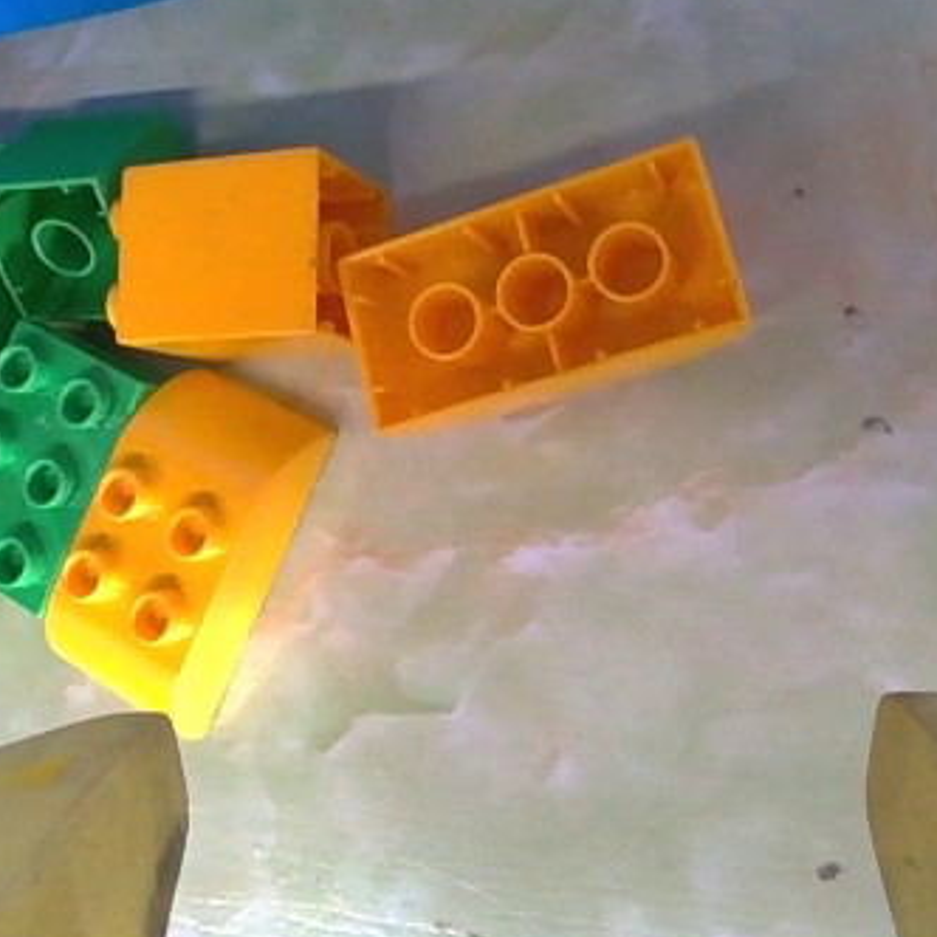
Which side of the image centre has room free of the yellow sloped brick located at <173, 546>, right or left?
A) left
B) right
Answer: B)
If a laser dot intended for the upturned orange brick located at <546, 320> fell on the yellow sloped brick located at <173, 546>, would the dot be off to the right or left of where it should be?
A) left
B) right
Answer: A)
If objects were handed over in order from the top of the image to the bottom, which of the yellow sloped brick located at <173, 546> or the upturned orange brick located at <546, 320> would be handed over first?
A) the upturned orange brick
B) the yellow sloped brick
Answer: A)
